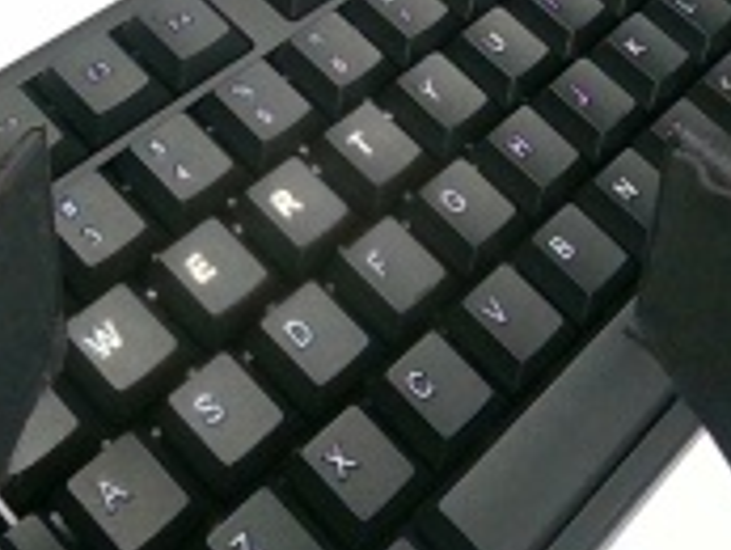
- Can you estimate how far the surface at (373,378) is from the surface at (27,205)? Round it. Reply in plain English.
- The straight-line distance between the surface at (27,205) and the surface at (373,378) is 7 centimeters.
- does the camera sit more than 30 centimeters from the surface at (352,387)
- No
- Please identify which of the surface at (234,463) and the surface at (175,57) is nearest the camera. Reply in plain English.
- Comparing how far the surface at (234,463) and the surface at (175,57) are from the camera, the nearer is the surface at (234,463).
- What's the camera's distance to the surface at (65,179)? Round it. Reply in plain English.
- In this image, the depth of the surface at (65,179) is roughly 15 centimeters.
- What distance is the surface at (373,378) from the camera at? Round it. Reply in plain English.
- The distance between the lens and the surface at (373,378) is 15 centimeters.
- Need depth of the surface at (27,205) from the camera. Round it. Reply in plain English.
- The depth of the surface at (27,205) is 10 centimeters.
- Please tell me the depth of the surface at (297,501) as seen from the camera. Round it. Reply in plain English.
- From the lens, the surface at (297,501) is about 14 centimeters away.
